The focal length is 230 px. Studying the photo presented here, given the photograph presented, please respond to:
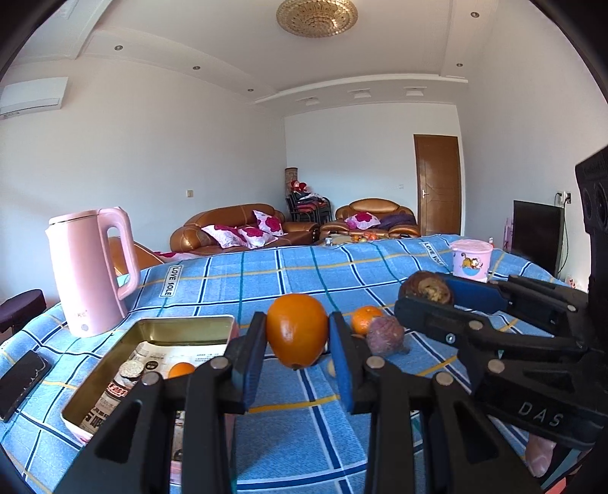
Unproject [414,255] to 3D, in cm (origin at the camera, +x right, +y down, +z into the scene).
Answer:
(28.0, -0.9, 50.5)

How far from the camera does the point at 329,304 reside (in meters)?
0.38

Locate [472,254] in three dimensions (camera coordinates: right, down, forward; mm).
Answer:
(346, -10, 365)

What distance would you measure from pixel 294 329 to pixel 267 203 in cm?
406.9

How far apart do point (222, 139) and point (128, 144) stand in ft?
4.91

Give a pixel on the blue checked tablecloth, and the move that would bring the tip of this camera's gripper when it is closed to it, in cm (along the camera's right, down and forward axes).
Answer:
[266,274], offset (-6.1, -0.6, 33.2)

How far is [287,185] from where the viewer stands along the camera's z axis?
175.96 inches

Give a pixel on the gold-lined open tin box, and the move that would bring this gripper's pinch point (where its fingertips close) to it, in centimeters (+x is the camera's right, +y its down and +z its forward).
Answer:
[152,339], offset (-20.6, 7.9, 14.1)

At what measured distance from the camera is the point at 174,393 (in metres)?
0.06

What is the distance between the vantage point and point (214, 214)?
8.992 feet

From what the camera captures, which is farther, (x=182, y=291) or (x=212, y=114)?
(x=212, y=114)

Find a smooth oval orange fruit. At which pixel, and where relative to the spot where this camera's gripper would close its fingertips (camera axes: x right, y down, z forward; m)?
(297,330), offset (0.000, -0.002, -0.025)

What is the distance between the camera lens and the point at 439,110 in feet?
10.04

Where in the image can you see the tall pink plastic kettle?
(93, 266)

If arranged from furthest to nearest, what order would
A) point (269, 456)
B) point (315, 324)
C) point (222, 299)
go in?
point (222, 299) > point (269, 456) > point (315, 324)

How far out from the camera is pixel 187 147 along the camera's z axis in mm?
2436

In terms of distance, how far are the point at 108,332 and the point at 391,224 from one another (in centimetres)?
358.1

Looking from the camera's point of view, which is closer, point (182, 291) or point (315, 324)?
point (315, 324)

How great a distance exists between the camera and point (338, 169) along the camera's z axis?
419.1cm

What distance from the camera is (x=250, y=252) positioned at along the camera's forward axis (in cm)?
51.9

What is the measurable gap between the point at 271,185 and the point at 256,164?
53.3cm
